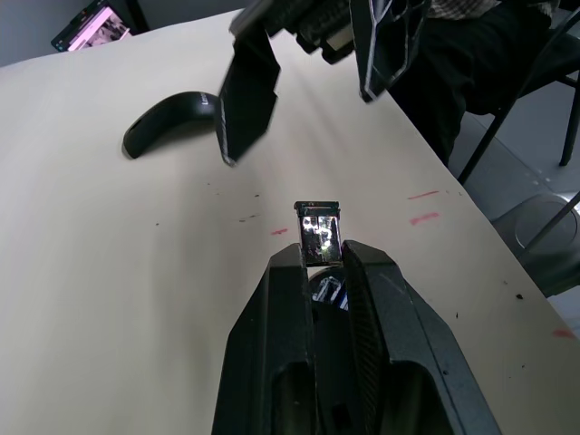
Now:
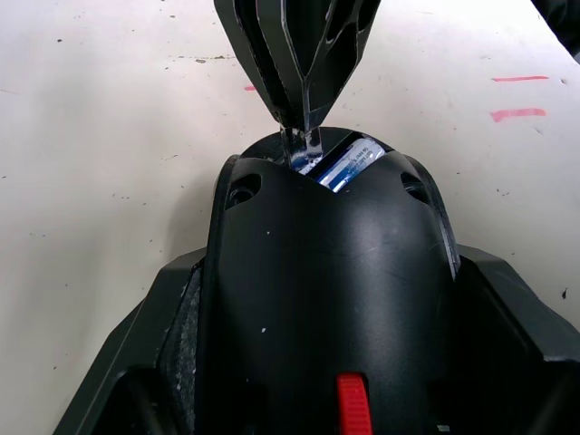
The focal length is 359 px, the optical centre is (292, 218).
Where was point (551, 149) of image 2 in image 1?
[443, 235]
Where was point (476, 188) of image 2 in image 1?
[406, 266]
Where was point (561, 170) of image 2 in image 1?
[449, 247]
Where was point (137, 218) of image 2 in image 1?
hidden
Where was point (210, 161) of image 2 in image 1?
hidden
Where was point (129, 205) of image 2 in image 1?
hidden
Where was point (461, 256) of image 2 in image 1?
on the gripper
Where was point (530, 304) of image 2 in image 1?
on the gripper
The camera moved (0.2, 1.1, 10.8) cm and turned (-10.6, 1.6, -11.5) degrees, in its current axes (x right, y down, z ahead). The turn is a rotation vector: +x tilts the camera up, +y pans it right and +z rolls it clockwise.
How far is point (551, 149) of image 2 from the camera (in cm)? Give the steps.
Same point in image 1: (443, 235)
Lens distortion: small
Without the rotation = (443, 235) rotated by (10.6, -1.6, 11.5) degrees = (432, 198)
Shift in x = 432 - 551 = -119 px
Pixels from centre = 432 - 292 = 140 px
Depth = (focal length * move right - pixels from centre * move ahead) / shift = (359 * 0.2 - 140 * 10.8) / (-119) = (71.8 - 1512) / (-119) = -1440.2 / (-119) = 12.1 cm
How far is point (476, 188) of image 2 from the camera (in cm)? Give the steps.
Same point in image 1: (406, 266)
Lens distortion: small
Without the rotation = (406, 266) rotated by (10.6, -1.6, 11.5) degrees = (389, 220)
Shift in x = 389 - 476 = -87 px
Pixels from centre = 389 - 292 = 97 px
Depth = (focal length * move right - pixels from centre * move ahead) / shift = (359 * 0.2 - 97 * 10.8) / (-87) = (71.8 - 1047.6) / (-87) = -975.8 / (-87) = 11.2 cm
